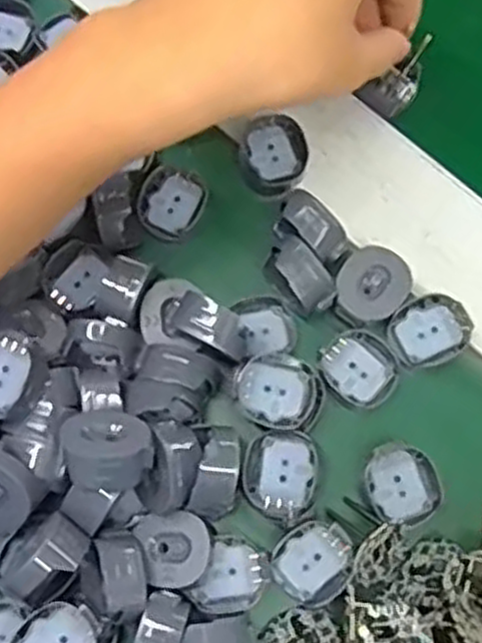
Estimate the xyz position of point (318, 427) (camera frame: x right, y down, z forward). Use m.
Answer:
(0.028, 0.039, 0.289)

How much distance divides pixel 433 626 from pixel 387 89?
0.668ft

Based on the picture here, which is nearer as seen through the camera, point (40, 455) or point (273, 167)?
point (40, 455)

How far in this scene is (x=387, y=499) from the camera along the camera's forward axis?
0.274 meters

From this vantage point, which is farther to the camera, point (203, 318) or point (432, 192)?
point (432, 192)

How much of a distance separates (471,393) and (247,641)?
0.119 meters

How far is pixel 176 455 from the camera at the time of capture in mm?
253

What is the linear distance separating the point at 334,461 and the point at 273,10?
15.6 cm

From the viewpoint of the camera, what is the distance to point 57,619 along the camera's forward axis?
9.83 inches

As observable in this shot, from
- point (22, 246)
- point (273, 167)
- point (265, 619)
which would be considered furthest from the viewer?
point (273, 167)

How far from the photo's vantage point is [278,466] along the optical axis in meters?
0.266

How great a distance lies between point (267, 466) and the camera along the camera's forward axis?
26.7 cm

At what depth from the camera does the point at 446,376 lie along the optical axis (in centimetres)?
29.4

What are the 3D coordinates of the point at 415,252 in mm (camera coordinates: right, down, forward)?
(67, -26, 305)

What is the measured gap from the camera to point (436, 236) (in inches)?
12.12

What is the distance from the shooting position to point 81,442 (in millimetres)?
245

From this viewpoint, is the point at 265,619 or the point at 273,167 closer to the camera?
the point at 265,619

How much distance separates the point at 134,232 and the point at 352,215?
8.4cm

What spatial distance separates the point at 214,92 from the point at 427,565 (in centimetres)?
17.0

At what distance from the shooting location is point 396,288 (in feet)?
0.941

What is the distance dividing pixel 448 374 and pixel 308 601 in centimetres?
9.6

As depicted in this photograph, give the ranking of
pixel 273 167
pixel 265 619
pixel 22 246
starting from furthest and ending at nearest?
pixel 273 167
pixel 265 619
pixel 22 246

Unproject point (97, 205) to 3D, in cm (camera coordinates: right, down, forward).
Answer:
(-5.2, -4.2, 28.1)
